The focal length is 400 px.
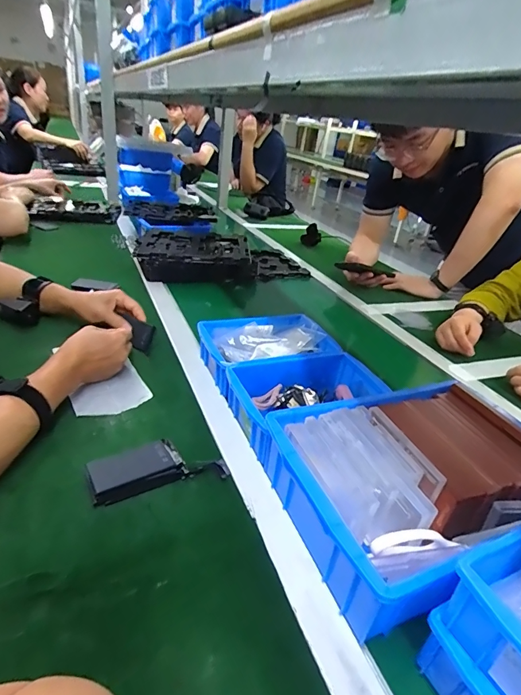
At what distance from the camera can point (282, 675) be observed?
0.289m

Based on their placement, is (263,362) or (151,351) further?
(151,351)

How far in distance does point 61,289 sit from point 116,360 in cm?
22.5

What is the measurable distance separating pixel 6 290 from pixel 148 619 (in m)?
0.696

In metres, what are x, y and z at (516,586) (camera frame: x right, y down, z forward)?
(0.188, 0.176, 0.293)

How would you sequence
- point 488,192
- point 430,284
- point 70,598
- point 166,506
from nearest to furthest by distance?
1. point 70,598
2. point 166,506
3. point 488,192
4. point 430,284

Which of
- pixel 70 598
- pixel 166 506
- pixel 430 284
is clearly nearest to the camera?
pixel 70 598

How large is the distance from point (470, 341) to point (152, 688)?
2.363ft

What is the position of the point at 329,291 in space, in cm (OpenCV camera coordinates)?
(18.9, -15.4, 109.7)

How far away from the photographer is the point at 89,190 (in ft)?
6.900

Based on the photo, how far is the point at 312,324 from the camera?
68.5 centimetres

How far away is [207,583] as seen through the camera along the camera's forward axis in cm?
34.3

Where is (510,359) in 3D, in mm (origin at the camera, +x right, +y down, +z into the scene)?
(497, 25, 792)

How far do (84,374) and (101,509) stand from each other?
0.192 metres

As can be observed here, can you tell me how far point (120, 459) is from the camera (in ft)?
1.370

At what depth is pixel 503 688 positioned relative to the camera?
24.2 cm

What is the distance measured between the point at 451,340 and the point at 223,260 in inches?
21.23

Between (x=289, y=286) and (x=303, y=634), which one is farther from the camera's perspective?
(x=289, y=286)

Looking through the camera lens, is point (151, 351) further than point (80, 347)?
Yes

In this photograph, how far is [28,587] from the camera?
31.6 centimetres

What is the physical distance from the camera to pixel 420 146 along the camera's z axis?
3.119 ft

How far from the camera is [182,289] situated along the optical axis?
38.55 inches

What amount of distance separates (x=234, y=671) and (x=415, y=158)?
3.531 feet
